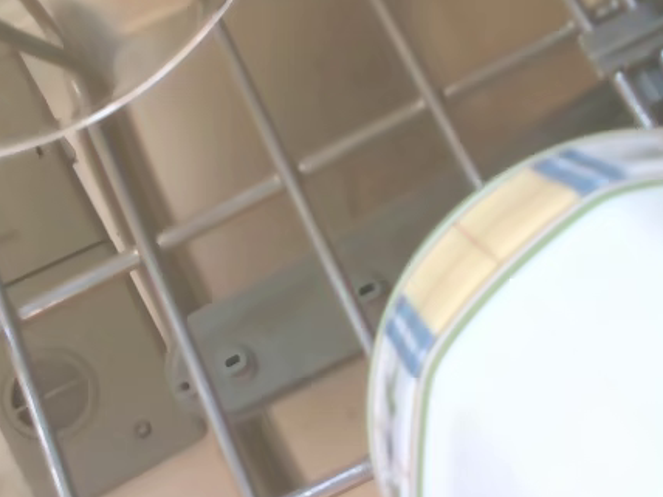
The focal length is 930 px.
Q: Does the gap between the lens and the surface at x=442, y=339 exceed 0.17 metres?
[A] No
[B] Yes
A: [A] No
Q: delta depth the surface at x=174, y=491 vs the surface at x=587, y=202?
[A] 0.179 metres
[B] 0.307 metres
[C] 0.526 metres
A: [B] 0.307 metres
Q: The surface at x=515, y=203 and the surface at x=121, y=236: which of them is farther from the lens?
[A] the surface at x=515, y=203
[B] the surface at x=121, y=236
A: [B] the surface at x=121, y=236
